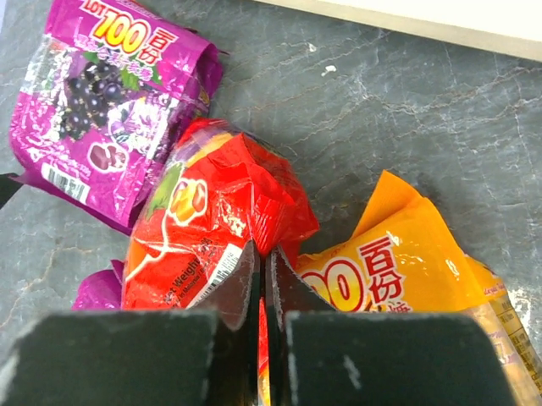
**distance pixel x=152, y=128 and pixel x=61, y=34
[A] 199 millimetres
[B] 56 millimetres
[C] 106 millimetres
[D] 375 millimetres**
C

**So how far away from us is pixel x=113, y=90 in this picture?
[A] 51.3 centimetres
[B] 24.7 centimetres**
B

